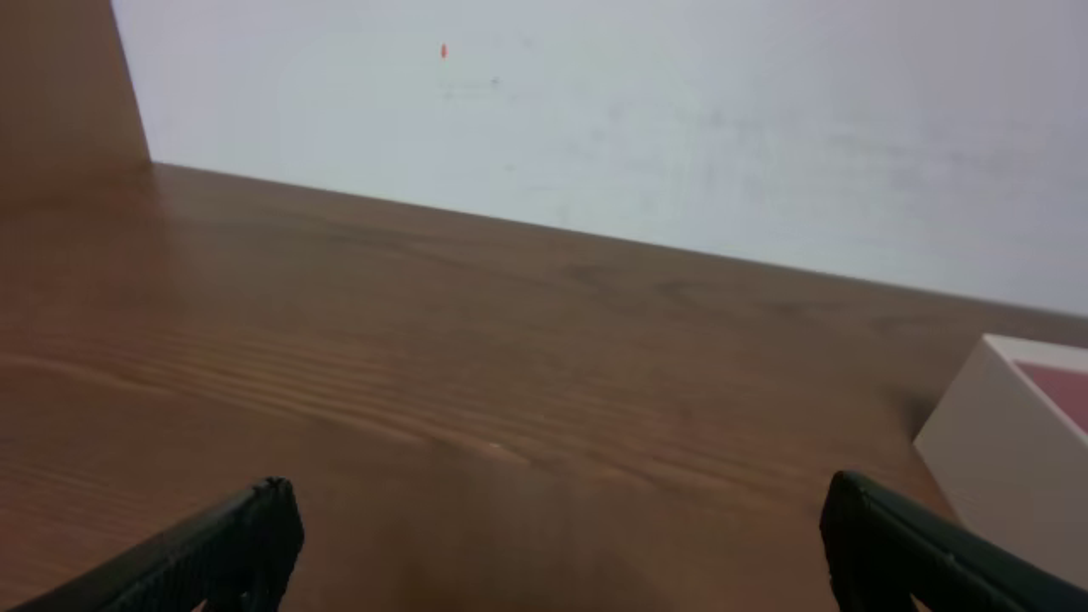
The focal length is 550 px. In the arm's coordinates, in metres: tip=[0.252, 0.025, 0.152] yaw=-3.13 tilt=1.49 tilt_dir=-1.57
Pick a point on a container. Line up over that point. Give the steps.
Container: at (1020, 446)
Spot straight below the gripper: below the picture
Error right in the picture ≈ 0.255 m
Error up in the picture ≈ 0.139 m
Picture right, in the arm's axes = (cos(yaw), sin(yaw)) = (cos(-3.13), sin(-3.13)) = (-1.000, -0.012)
Picture up, in the arm's axes = (-sin(yaw), cos(yaw)) = (0.012, -1.000)
Move = error right × picture right + error up × picture up = 0.255 × (-1.000, -0.012) + 0.139 × (0.012, -1.000) = (-0.253, -0.142) m
New position = tip + move = (0.252, 0.025) + (-0.253, -0.142) = (-0.001, -0.117) m
Length of the move = √((-0.253)² + (-0.142)²) = 0.290 m
Lined up before the move (within 0.02 m)? 0.290 ≥ 0.02, so no
